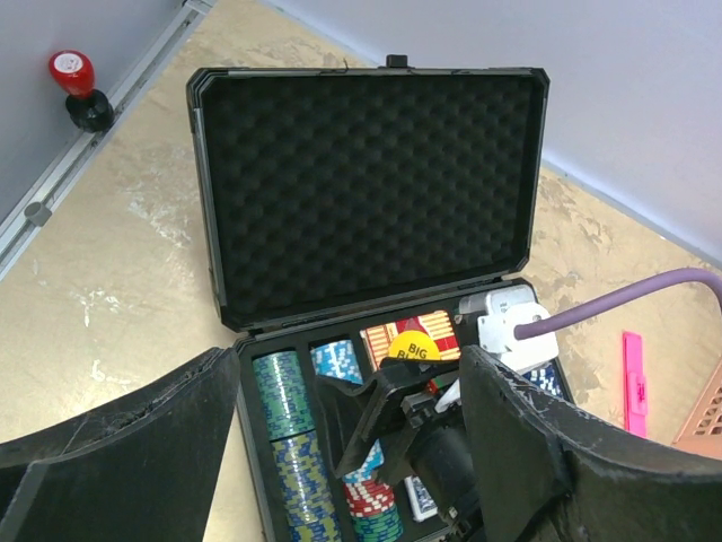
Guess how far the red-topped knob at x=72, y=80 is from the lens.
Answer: 45.2 cm
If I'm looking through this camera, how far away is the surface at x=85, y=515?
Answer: 6.9 cm
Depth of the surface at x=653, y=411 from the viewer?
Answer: 59.7 cm
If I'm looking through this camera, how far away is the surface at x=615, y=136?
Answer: 62.4 cm
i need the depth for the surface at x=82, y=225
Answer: 45.9 cm
